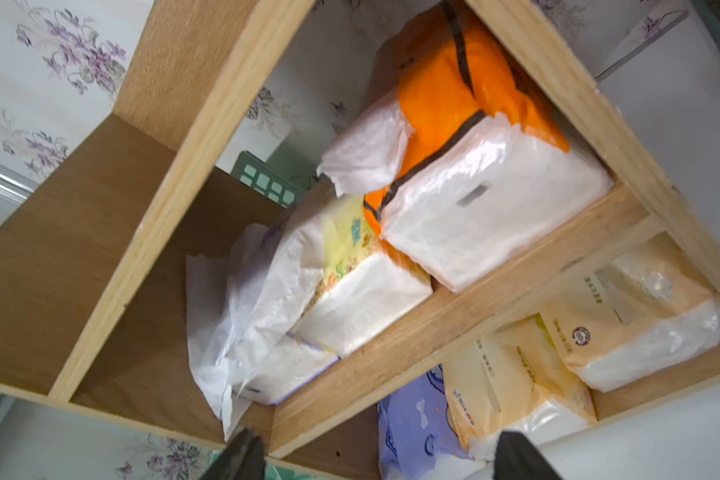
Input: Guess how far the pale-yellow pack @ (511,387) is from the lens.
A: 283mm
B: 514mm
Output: A
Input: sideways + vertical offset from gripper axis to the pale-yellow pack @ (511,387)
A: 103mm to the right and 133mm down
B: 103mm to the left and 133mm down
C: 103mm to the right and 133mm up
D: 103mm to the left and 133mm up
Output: A
